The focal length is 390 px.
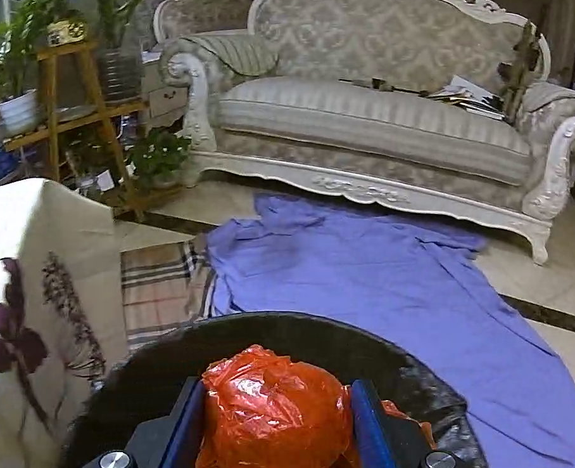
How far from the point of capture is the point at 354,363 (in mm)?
287

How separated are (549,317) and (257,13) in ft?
7.040

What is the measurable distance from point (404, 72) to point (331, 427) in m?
2.008

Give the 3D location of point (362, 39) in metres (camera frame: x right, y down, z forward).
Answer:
(0.386, -1.025, 1.833)

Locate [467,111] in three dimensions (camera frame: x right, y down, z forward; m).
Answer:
(0.695, -0.495, 1.363)

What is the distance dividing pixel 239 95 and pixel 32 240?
138.7 centimetres

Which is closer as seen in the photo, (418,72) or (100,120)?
(100,120)

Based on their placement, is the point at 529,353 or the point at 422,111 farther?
the point at 422,111

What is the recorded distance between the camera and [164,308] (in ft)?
3.655

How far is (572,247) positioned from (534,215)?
18.39 inches

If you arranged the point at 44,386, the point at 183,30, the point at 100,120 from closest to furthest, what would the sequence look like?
the point at 44,386, the point at 100,120, the point at 183,30

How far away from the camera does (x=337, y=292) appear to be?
1.181 metres

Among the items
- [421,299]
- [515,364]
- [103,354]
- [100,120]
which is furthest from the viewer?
[100,120]

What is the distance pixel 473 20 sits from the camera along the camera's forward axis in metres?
1.663

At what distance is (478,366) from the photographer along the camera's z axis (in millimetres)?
929

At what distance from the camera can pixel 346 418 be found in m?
0.101

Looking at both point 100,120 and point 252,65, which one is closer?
point 100,120

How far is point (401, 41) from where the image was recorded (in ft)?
5.822

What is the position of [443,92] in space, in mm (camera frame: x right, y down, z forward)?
(705, -667, 1612)

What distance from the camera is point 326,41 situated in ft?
6.216

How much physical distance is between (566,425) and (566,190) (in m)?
0.905

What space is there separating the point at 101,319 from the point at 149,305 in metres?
0.692

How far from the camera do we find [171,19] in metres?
2.748
